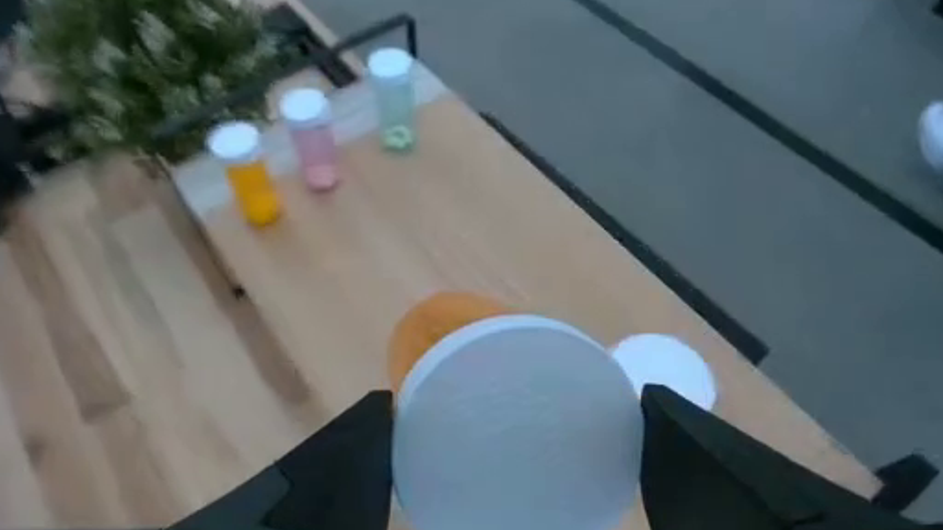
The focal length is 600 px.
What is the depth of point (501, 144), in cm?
39.8
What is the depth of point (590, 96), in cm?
186.6
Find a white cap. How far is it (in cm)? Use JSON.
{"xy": [304, 107], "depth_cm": 33.7}
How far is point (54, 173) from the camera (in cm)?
59.1
